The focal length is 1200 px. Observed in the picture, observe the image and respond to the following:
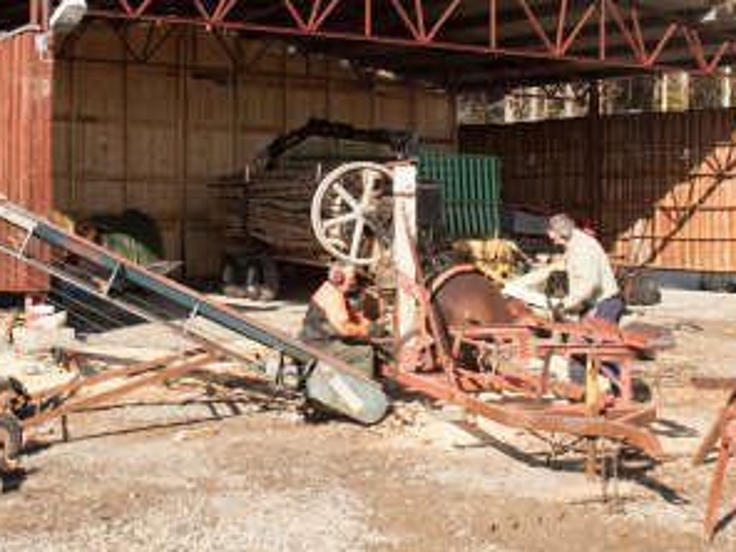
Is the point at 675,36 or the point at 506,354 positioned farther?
the point at 675,36

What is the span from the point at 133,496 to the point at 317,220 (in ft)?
13.0

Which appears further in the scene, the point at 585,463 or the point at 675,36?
the point at 675,36

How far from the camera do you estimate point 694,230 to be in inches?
883

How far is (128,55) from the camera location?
63.5 ft

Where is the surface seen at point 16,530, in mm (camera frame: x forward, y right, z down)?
(6669, -1978, 1426)

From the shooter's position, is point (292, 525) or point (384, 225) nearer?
point (292, 525)

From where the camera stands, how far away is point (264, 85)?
69.7ft

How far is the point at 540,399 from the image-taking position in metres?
8.15

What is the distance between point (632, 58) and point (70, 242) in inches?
614

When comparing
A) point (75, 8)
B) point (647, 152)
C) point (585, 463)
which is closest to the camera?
point (585, 463)

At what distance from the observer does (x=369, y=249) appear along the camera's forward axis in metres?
11.8

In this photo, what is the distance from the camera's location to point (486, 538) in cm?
677

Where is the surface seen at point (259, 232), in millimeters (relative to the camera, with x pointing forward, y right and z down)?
(18084, -1658, -668)

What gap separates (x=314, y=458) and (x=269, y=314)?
7.51 metres

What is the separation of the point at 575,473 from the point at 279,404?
117 inches

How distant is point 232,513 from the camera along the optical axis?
712 centimetres

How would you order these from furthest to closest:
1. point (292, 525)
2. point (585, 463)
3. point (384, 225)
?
point (384, 225) > point (585, 463) > point (292, 525)

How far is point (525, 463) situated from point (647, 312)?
399 inches

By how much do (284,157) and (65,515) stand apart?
11978 mm

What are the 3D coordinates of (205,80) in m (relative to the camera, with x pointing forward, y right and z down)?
(20.41, -2.83, -3.39)

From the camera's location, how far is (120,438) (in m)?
9.09

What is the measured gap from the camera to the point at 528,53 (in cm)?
1831
